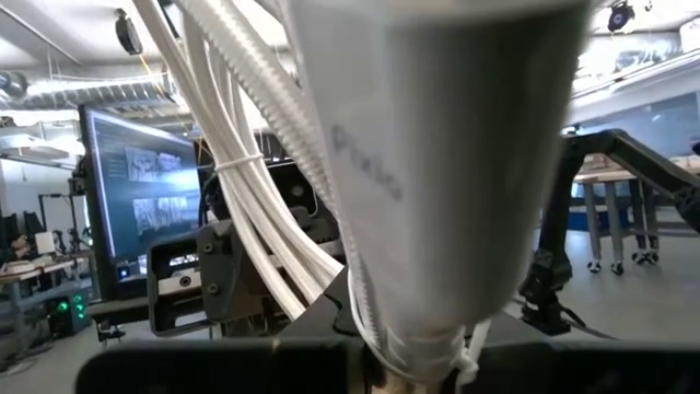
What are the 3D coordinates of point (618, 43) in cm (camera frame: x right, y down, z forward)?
(316.0, -187.4, 416.7)

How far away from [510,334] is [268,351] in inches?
1.66

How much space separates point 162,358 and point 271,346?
0.011 meters

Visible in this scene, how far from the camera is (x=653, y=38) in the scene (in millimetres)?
4103

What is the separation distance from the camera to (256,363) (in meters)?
0.035

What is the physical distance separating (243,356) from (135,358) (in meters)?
0.011

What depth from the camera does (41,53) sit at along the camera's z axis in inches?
134.51

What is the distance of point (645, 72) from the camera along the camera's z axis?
4.077 metres

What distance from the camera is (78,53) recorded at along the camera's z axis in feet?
11.495

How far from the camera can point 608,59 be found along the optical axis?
4.205m

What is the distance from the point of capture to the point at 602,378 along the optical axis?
0.116ft

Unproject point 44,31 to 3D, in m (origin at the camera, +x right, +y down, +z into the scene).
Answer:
(-2.813, -1.546, 3.201)

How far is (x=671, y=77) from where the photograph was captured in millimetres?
4024

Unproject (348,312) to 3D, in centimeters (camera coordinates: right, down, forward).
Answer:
(-0.1, 2.1, 6.8)

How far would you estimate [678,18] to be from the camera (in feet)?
12.662
